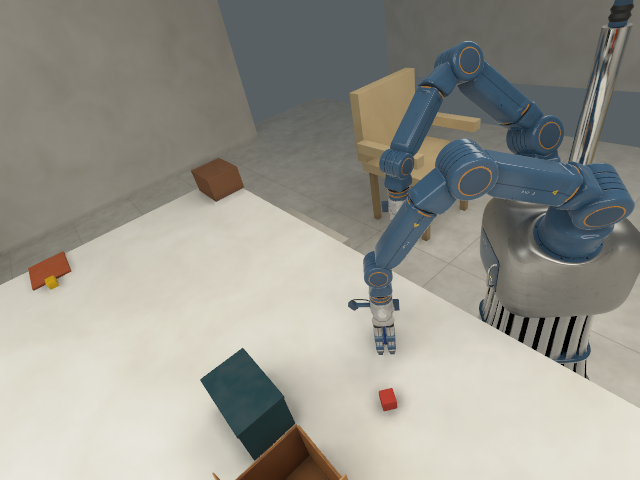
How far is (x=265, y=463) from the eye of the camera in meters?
0.73

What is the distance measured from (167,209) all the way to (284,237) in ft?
2.66

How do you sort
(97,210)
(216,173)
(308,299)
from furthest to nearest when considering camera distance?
(97,210) > (216,173) > (308,299)

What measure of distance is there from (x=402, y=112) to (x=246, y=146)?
261.1 cm

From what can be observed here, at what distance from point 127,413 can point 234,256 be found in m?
0.67

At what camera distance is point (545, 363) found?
90.2 centimetres

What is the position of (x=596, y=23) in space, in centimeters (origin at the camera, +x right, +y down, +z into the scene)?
(290.9, -227.8, 377.9)

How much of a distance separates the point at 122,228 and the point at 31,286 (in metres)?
0.46

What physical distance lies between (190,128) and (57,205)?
5.287ft

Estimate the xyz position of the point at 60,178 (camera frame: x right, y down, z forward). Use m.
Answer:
(-2.614, -0.620, 3.618)

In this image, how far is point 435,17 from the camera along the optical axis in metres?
5.05

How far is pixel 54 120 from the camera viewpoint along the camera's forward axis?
341.9 centimetres

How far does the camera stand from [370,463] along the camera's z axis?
79.7cm

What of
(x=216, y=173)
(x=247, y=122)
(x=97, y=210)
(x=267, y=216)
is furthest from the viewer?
(x=247, y=122)

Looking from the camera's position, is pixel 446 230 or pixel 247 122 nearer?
pixel 446 230

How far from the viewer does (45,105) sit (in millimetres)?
3337

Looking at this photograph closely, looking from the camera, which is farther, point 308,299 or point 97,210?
point 97,210

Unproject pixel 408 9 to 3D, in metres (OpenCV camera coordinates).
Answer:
(1.304, -3.395, 5.291)

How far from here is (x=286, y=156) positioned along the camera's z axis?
418.2 centimetres

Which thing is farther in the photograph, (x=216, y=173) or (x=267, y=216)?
(x=216, y=173)

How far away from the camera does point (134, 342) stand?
4.005 ft

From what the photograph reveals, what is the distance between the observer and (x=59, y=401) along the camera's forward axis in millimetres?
1085

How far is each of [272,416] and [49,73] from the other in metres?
3.90
